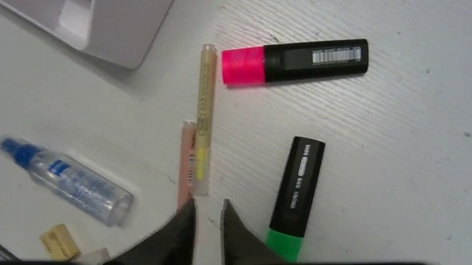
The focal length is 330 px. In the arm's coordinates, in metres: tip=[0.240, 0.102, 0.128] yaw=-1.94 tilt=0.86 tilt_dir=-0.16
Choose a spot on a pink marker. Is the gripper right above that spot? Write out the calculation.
Pink marker: pixel (298, 61)
Where the gripper would land: (249, 183)
Error right in the picture ~ 0.037 m
Error up in the picture ~ 0.090 m
Picture right, in the arm's axes = (cos(yaw), sin(yaw)) = (cos(-1.94), sin(-1.94)) = (-0.361, -0.933)
Picture up, in the arm's axes = (-sin(yaw), cos(yaw)) = (0.933, -0.361)
Move = error right * picture right + error up * picture up = 0.037 * (-0.361, -0.933) + 0.090 * (0.933, -0.361) = (0.071, -0.067) m
Goal = tip + move = (0.240, 0.102) + (0.071, -0.067) = (0.311, 0.035) m
Distance to move = sqrt(0.071**2 + (-0.067)**2) = 0.098 m
Lined up (within 0.02 m)? 0.098 >= 0.02, so no
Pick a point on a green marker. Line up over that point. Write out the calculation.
Green marker: pixel (292, 210)
Where the gripper would land: (249, 183)
Error right in the picture ~ 0.034 m
Error up in the picture ~ -0.017 m
Picture right, in the arm's axes = (cos(yaw), sin(yaw)) = (cos(-1.94), sin(-1.94)) = (-0.361, -0.933)
Picture up, in the arm's axes = (-sin(yaw), cos(yaw)) = (0.933, -0.361)
Move = error right * picture right + error up * picture up = 0.034 * (-0.361, -0.933) + (-0.017) * (0.933, -0.361) = (-0.028, -0.026) m
Goal = tip + move = (0.240, 0.102) + (-0.028, -0.026) = (0.212, 0.076) m
Distance to move = sqrt((-0.028)**2 + (-0.026)**2) = 0.038 m
Lined up to begin with (within 0.02 m)? 0.038 >= 0.02, so no
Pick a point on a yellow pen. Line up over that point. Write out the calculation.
Yellow pen: pixel (208, 56)
Where the gripper would land: (249, 183)
Error right in the picture ~ -0.031 m
Error up in the picture ~ 0.100 m
Picture right, in the arm's axes = (cos(yaw), sin(yaw)) = (cos(-1.94), sin(-1.94)) = (-0.361, -0.933)
Picture up, in the arm's axes = (-sin(yaw), cos(yaw)) = (0.933, -0.361)
Move = error right * picture right + error up * picture up = -0.031 * (-0.361, -0.933) + 0.100 * (0.933, -0.361) = (0.104, -0.007) m
Goal = tip + move = (0.240, 0.102) + (0.104, -0.007) = (0.344, 0.095) m
Distance to move = sqrt(0.104**2 + (-0.007)**2) = 0.104 m
Lined up to begin with (within 0.02 m)? 0.104 >= 0.02, so no
